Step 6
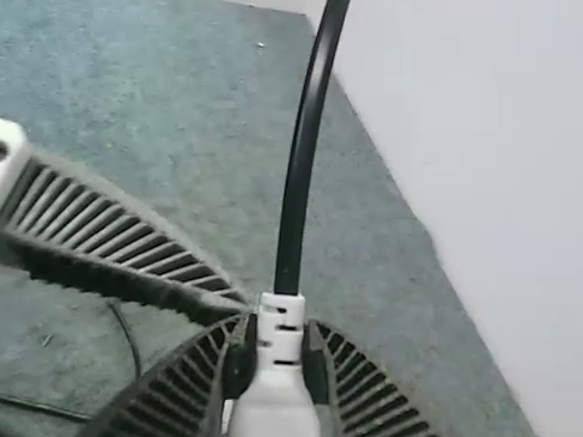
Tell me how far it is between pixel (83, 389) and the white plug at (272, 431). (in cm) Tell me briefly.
Close to 29.1cm.
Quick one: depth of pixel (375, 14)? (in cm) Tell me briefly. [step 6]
Somewhere near 66.6cm.
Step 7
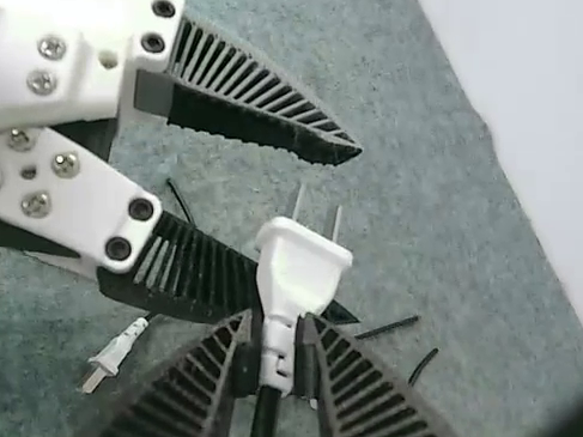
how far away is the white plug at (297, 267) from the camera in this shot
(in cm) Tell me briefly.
Roughly 14.8cm.
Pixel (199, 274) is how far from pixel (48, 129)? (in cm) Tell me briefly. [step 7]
Close to 4.8cm.
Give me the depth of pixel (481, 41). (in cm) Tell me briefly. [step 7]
58.2cm from the camera.
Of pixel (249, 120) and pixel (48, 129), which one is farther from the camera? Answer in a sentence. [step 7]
Pixel (249, 120) is deeper.
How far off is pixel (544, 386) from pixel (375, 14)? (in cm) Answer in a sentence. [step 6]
That's roughly 46.3cm.
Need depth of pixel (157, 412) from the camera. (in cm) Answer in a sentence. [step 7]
That's 8.8cm.
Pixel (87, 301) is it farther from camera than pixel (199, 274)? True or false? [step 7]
True.
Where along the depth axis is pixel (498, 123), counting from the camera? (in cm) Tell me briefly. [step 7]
Maybe 57.7cm.
